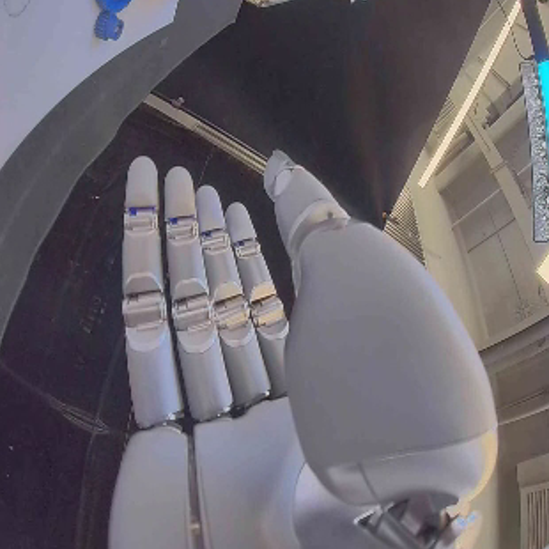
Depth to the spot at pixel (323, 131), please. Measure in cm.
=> 93.2
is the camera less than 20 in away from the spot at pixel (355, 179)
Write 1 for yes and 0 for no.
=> 0
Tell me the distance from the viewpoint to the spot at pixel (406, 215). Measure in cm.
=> 170.1
